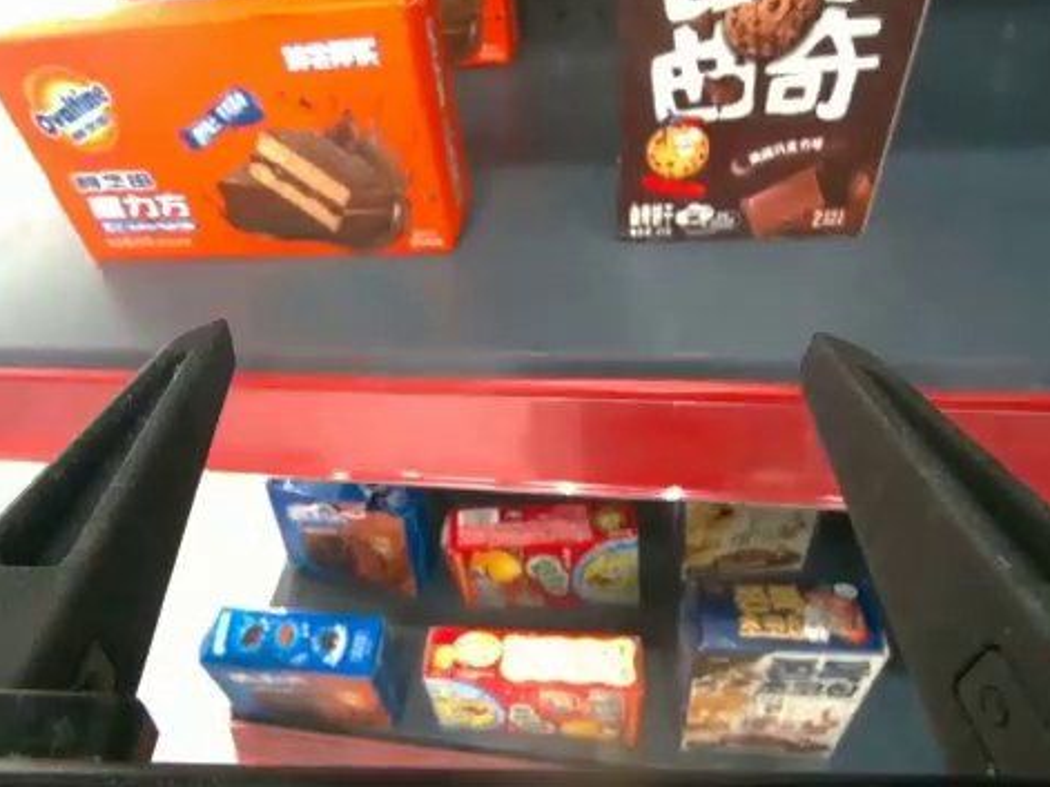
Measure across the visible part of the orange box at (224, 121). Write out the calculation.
True span ≈ 17.9 cm
Endpoints: (15, 125), (457, 117)
Span in the image = sqrt((457 - 15)^2 + (125 - 117)^2) = 442 px
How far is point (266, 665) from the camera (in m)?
0.546
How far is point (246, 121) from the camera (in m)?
0.269
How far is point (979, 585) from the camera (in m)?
0.078
